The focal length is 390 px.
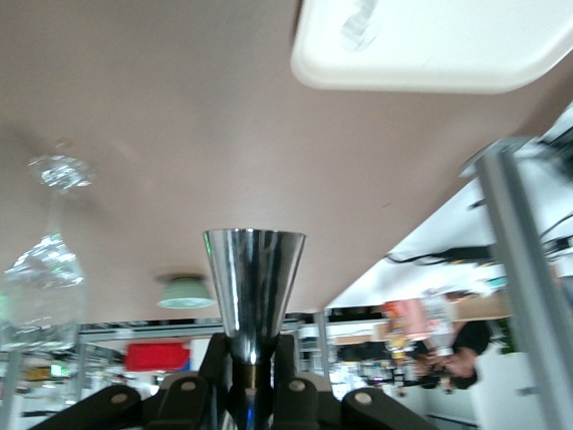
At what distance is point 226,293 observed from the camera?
0.469 ft

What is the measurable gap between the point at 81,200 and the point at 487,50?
0.489 meters

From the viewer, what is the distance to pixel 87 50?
0.941ft

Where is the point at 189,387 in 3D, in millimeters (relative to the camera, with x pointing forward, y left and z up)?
(114, 29, -52)

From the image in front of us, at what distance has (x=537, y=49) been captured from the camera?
325mm

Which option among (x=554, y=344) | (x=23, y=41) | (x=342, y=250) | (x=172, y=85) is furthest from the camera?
(x=342, y=250)

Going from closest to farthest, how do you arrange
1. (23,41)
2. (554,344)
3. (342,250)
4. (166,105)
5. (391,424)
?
1. (391,424)
2. (23,41)
3. (166,105)
4. (554,344)
5. (342,250)

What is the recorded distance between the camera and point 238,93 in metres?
0.346

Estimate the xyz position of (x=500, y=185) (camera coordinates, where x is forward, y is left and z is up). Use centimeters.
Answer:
(45.4, -24.7, 3.4)

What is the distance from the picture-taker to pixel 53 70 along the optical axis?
301 millimetres

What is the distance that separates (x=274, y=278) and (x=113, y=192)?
0.421 meters

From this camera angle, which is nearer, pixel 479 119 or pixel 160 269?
pixel 479 119

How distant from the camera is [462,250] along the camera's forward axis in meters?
0.905

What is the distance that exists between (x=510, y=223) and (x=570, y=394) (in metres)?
0.175

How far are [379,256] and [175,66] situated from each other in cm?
68.8

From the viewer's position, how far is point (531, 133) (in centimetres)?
44.7

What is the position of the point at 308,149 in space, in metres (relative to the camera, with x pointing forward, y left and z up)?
(0.440, -0.025, 0.074)

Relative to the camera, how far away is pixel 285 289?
145 mm

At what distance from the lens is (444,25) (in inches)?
11.56

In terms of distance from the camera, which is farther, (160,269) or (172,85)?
(160,269)

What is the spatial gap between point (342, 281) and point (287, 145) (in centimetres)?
75.4

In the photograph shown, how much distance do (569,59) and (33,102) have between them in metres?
0.464

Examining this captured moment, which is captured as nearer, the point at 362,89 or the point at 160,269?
the point at 362,89
